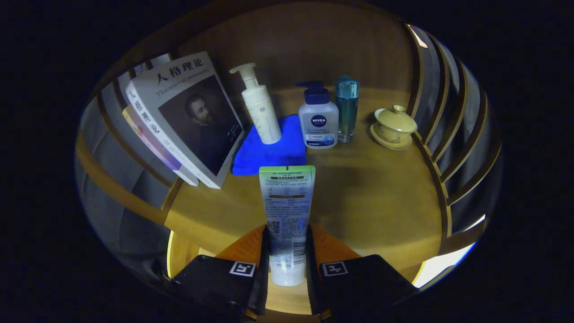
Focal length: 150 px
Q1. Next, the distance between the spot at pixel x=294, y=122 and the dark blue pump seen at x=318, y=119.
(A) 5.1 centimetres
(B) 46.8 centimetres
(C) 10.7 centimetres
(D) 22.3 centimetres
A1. (C) 10.7 centimetres

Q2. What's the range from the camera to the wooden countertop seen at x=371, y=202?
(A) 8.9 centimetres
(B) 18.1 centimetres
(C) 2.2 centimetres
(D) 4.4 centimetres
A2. (B) 18.1 centimetres

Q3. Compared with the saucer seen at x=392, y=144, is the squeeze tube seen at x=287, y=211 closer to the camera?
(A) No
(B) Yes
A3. (B) Yes

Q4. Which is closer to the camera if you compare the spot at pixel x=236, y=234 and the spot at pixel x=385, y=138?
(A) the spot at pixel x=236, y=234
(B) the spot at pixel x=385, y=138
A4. (A) the spot at pixel x=236, y=234

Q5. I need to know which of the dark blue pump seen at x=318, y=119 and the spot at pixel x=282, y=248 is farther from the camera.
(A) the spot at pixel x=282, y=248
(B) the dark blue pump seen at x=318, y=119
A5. (B) the dark blue pump seen at x=318, y=119

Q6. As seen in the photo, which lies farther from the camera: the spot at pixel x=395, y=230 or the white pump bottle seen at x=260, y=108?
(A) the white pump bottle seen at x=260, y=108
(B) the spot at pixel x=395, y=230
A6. (A) the white pump bottle seen at x=260, y=108

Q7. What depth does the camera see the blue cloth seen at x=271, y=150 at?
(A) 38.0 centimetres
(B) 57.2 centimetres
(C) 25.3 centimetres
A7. (C) 25.3 centimetres

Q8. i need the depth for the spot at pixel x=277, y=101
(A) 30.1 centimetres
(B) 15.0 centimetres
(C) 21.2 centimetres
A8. (A) 30.1 centimetres

